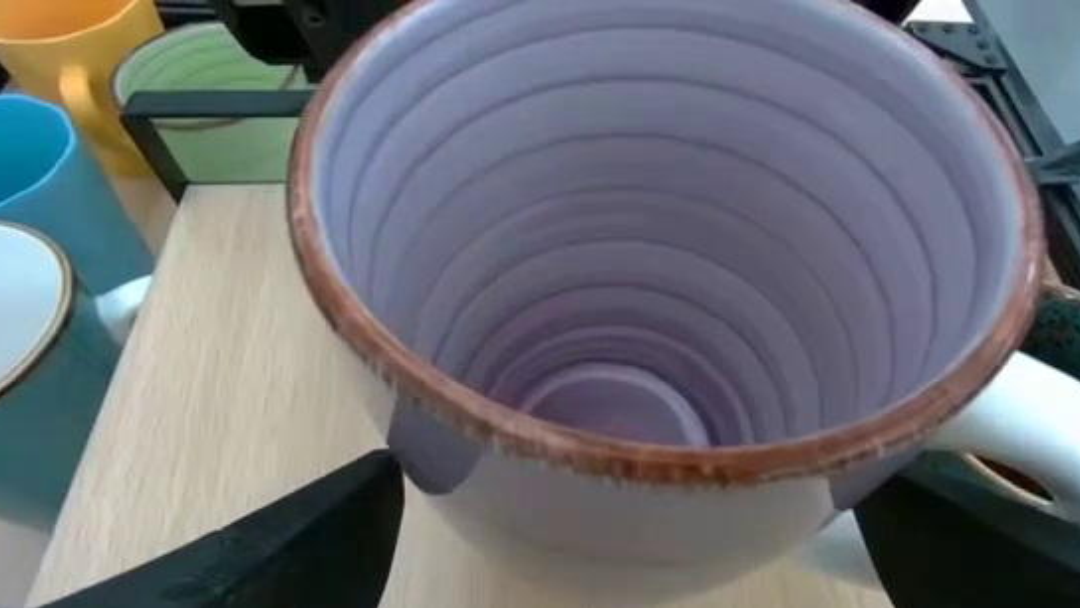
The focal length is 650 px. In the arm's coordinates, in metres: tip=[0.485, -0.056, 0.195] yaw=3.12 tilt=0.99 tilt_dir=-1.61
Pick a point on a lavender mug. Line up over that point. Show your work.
Lavender mug: pixel (666, 225)
Where the gripper would land: (614, 573)
Error right in the image ≈ 0.006 m
Error up in the image ≈ 0.045 m
Image right, in the arm's axes = (cos(yaw), sin(yaw)) = (cos(3.12), sin(3.12)) = (-1.000, 0.022)
Image up, in the arm's axes = (-sin(yaw), cos(yaw)) = (-0.022, -1.000)
Move = error right × image right + error up × image up = 0.006 × (-1.000, 0.022) + 0.045 × (-0.022, -1.000) = (-0.007, -0.045) m
Goal = tip + move = (0.485, -0.056) + (-0.007, -0.045) = (0.478, -0.101) m
Length of the move = √((-0.007)² + (-0.045)²) = 0.046 m
Lined up before the move (within 0.02 m)? 0.046 ≥ 0.02, so no
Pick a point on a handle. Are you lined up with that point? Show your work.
Handle: pixel (118, 304)
Where the gripper would land: (614, 573)
Error right in the image ≈ -0.181 m
Error up in the image ≈ 0.109 m
Image right, in the arm's axes = (cos(yaw), sin(yaw)) = (cos(3.12), sin(3.12)) = (-1.000, 0.022)
Image up, in the arm's axes = (-sin(yaw), cos(yaw)) = (-0.022, -1.000)
Move = error right × image right + error up × image up = -0.181 × (-1.000, 0.022) + 0.109 × (-0.022, -1.000) = (0.179, -0.113) m
Goal = tip + move = (0.485, -0.056) + (0.179, -0.113) = (0.664, -0.169) m
Length of the move = √(0.179² + (-0.113)²) = 0.212 m
Lined up (within 0.02 m)? 0.212 ≥ 0.02, so no
